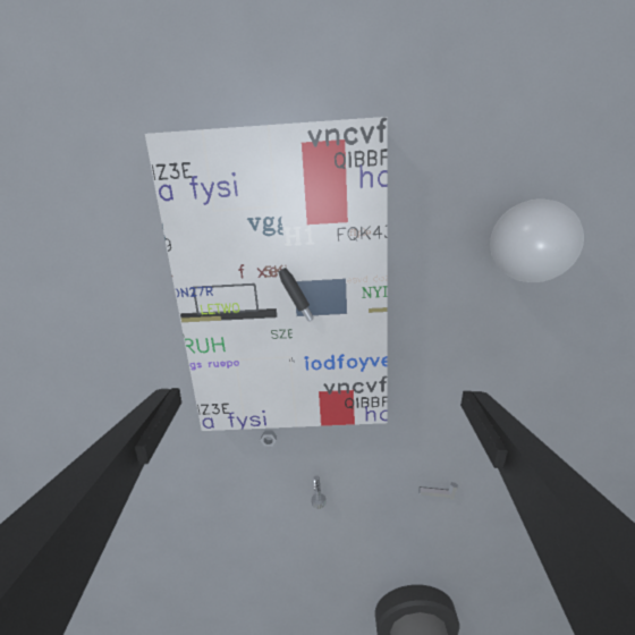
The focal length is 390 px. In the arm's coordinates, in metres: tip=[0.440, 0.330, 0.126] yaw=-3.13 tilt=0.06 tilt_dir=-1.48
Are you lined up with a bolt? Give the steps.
Bolt: at (318, 496)
Where the gripper would land: (322, 262)
Error right in the image ≈ -0.003 m
Error up in the image ≈ -0.230 m
Image right, in the arm's axes = (cos(yaw), sin(yaw)) = (cos(-3.13), sin(-3.13)) = (-1.000, -0.012)
Image up, in the arm's axes = (-sin(yaw), cos(yaw)) = (0.012, -1.000)
Move = error right × image right + error up × image up = -0.003 × (-1.000, -0.012) + (-0.230) × (0.012, -1.000) = (0.000, 0.230) m
Goal = tip + move = (0.440, 0.330) + (0.000, 0.230) = (0.440, 0.560) m
Length of the move = √(0.000² + 0.230²) = 0.230 m
Lined up (within 0.02 m)? 0.230 ≥ 0.02, so no
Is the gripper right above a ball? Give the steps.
Ball: at (536, 240)
Where the gripper would land: (322, 262)
Error right in the image ≈ 0.135 m
Error up in the image ≈ 0.021 m
Image right, in the arm's axes = (cos(yaw), sin(yaw)) = (cos(-3.13), sin(-3.13)) = (-1.000, -0.012)
Image up, in the arm's axes = (-sin(yaw), cos(yaw)) = (0.012, -1.000)
Move = error right × image right + error up × image up = 0.135 × (-1.000, -0.012) + 0.021 × (0.012, -1.000) = (-0.135, -0.023) m
Goal = tip + move = (0.440, 0.330) + (-0.135, -0.023) = (0.305, 0.307) m
Length of the move = √((-0.135)² + (-0.023)²) = 0.137 m
Lined up (within 0.02 m)? 0.137 ≥ 0.02, so no
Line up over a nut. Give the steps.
Nut: at (265, 441)
Where the gripper would land: (322, 262)
Error right in the image ≈ -0.051 m
Error up in the image ≈ -0.172 m
Image right, in the arm's axes = (cos(yaw), sin(yaw)) = (cos(-3.13), sin(-3.13)) = (-1.000, -0.012)
Image up, in the arm's axes = (-sin(yaw), cos(yaw)) = (0.012, -1.000)
Move = error right × image right + error up × image up = -0.051 × (-1.000, -0.012) + (-0.172) × (0.012, -1.000) = (0.049, 0.173) m
Goal = tip + move = (0.440, 0.330) + (0.049, 0.173) = (0.489, 0.503) m
Length of the move = √(0.049² + 0.173²) = 0.180 m
Lined up before the move (within 0.02 m)? 0.180 ≥ 0.02, so no
